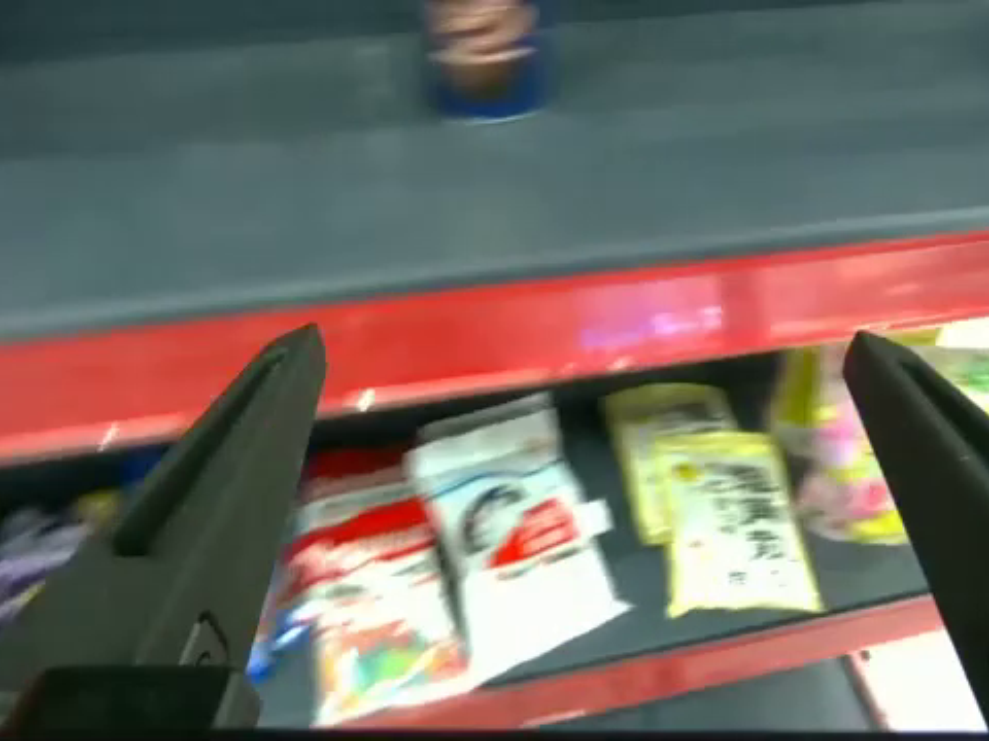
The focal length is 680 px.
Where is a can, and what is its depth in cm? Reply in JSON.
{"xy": [487, 64], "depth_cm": 34.4}
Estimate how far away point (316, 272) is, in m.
0.266
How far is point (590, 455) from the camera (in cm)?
71.6
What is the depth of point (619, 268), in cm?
26.9
